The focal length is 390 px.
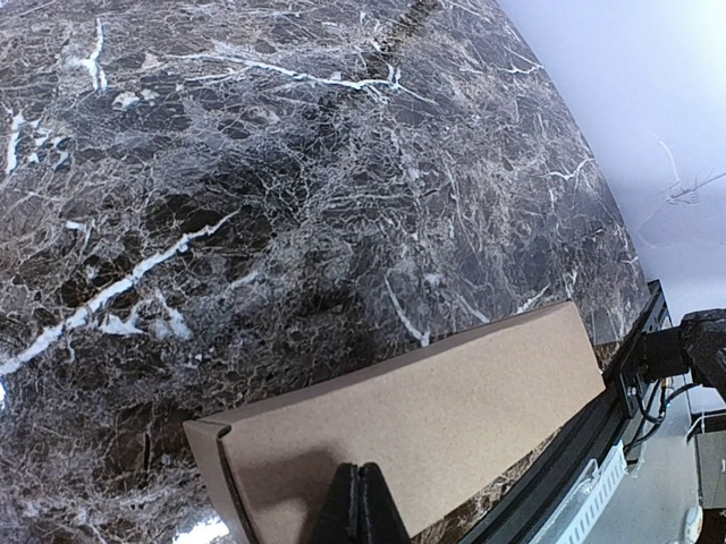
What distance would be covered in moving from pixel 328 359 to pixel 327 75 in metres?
0.205

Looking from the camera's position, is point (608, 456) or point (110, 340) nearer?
point (110, 340)

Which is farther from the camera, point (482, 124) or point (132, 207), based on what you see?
point (482, 124)

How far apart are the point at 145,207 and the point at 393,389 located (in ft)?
0.493

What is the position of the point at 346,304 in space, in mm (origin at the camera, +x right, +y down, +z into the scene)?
(-4, 17, 220)

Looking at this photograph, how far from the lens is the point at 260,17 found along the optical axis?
25.3 centimetres

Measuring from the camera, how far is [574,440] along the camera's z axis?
29.2cm

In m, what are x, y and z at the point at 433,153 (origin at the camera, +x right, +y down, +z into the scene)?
(0.065, -0.096, 0.299)

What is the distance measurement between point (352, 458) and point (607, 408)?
1.214 feet

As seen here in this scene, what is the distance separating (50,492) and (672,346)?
0.562 metres

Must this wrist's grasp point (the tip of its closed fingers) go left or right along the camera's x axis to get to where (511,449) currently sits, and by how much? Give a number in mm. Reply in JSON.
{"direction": "right", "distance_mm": 56}

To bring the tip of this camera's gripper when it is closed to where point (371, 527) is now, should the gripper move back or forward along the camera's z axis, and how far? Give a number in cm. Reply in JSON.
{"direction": "back", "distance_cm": 2.9}

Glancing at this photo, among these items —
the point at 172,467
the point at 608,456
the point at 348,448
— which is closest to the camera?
the point at 348,448

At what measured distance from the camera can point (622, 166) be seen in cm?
53.1

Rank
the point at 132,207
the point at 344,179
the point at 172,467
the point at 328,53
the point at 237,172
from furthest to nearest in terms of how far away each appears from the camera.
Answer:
the point at 328,53 → the point at 344,179 → the point at 237,172 → the point at 132,207 → the point at 172,467

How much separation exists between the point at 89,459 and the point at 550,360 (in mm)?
209

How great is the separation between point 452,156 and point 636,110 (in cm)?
45.4

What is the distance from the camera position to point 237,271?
194 millimetres

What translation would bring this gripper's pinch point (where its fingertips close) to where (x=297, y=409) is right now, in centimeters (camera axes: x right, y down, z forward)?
(-1.7, -1.8, 0.5)

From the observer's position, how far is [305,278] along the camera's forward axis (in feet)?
0.696

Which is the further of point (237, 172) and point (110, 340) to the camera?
point (237, 172)

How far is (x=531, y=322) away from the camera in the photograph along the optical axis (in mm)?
155

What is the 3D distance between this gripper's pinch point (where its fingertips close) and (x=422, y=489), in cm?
2.6

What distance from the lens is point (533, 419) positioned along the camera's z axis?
0.450 feet

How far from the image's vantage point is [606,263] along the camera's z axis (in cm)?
41.9

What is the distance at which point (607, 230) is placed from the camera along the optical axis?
45.2cm

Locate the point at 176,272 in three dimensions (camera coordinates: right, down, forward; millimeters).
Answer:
(-87, 0, 177)
